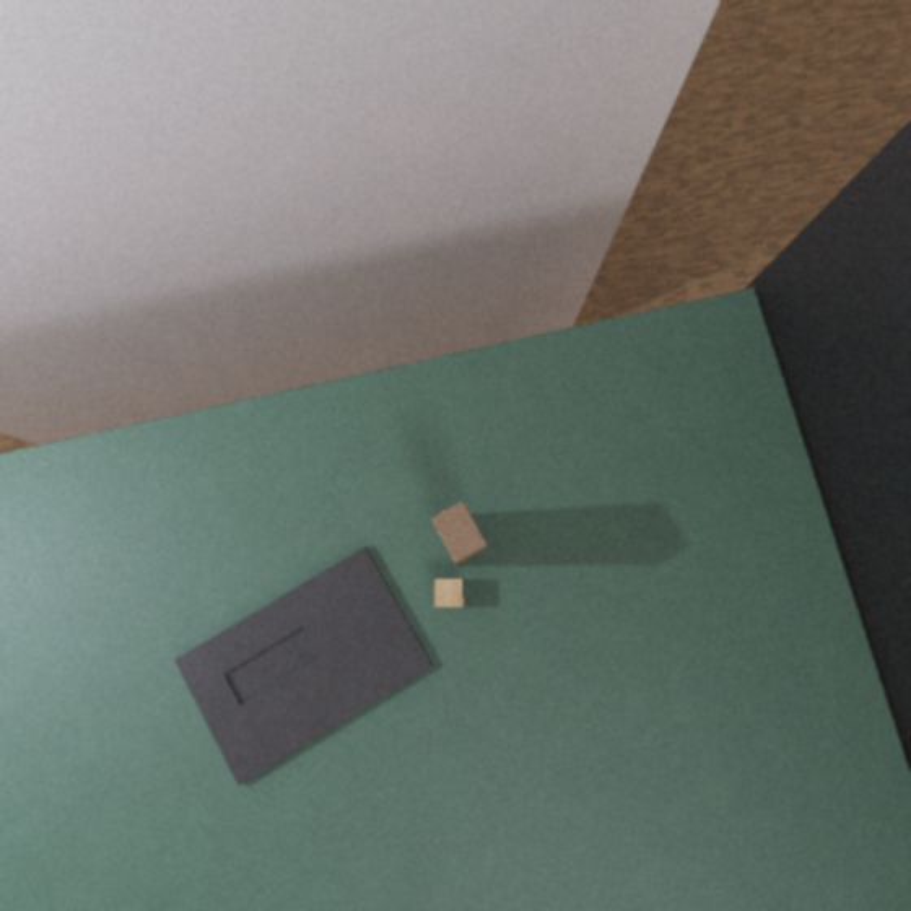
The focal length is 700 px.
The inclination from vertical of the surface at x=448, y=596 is 90 degrees.
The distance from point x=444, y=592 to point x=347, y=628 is 9.5 centimeters.
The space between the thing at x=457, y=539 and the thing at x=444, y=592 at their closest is 1.2 centimeters.
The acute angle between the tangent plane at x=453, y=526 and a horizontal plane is 0 degrees.
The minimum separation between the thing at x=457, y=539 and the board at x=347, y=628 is 6.3 centimeters.
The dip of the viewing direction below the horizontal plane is 80 degrees.
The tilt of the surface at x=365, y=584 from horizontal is 0 degrees.
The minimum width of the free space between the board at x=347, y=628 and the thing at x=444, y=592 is 2.9 centimeters.
